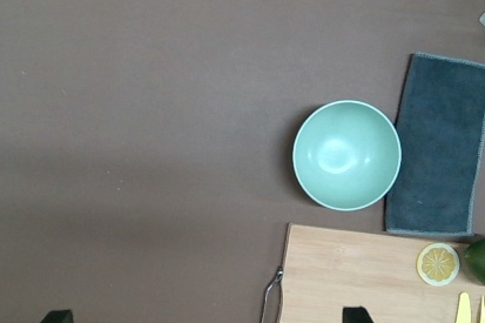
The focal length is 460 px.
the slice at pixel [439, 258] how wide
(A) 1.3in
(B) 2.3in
B
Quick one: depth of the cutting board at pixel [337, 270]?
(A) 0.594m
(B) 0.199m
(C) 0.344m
A
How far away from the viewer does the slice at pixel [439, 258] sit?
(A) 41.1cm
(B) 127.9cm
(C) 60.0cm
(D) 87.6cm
C
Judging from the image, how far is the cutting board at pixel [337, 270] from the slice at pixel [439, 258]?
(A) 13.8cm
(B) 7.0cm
A
